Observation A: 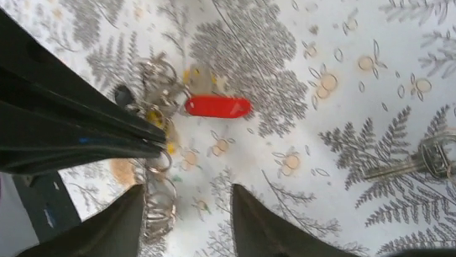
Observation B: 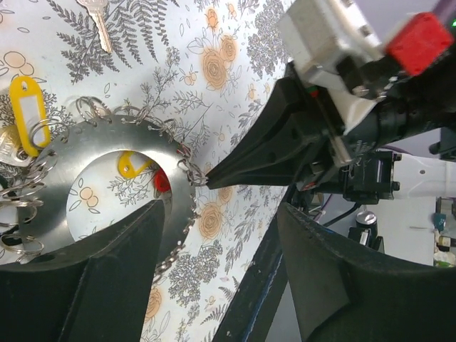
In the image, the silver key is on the left.
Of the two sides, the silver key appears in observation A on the right.
